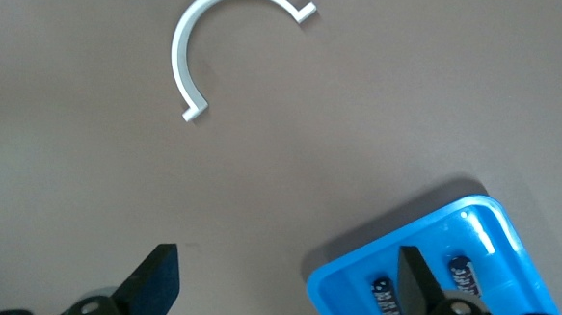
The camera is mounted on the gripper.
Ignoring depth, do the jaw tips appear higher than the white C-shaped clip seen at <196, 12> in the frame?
no
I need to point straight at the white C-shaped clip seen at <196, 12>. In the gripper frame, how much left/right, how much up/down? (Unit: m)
0.119 m to the left and 0.165 m up
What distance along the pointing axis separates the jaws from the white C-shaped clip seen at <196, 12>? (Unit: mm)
267 mm
